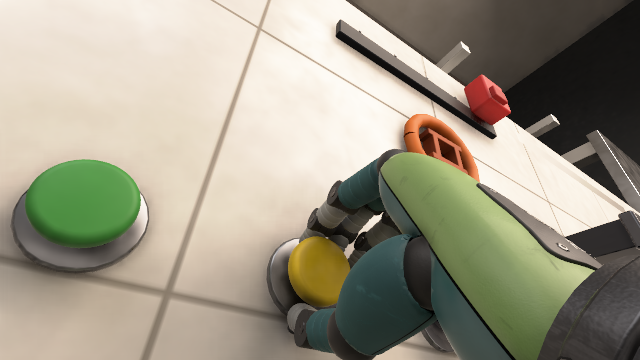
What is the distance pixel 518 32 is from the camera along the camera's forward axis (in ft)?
9.665

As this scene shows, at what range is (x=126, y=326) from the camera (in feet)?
0.454

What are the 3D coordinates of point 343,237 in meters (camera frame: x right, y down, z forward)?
(0.015, 0.037, 0.202)

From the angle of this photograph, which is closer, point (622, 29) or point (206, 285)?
point (206, 285)

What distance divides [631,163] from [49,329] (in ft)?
6.039

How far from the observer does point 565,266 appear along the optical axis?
0.239 ft

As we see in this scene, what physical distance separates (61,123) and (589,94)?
11.350 ft

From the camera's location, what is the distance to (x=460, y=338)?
75mm

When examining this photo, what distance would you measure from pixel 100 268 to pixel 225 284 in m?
0.058

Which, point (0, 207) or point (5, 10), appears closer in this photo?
point (0, 207)

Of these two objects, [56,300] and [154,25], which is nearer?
[56,300]

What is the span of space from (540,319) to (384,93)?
0.341 metres

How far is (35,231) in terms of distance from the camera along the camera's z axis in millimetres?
133

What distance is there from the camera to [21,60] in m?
0.169

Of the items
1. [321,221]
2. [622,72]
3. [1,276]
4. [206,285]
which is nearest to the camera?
[1,276]

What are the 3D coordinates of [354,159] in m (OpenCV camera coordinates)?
(0.031, -0.018, 0.283)

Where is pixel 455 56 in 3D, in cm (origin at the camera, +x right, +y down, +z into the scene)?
(35.0, -31.9, 81.4)

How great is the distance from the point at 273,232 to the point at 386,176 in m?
0.100

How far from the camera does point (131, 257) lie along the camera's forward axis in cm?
15.2

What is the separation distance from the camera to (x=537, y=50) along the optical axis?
307.3 centimetres

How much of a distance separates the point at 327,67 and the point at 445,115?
203 mm

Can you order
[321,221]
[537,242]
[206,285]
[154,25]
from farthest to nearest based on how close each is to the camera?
1. [154,25]
2. [321,221]
3. [206,285]
4. [537,242]

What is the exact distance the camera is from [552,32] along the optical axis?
292.6 centimetres
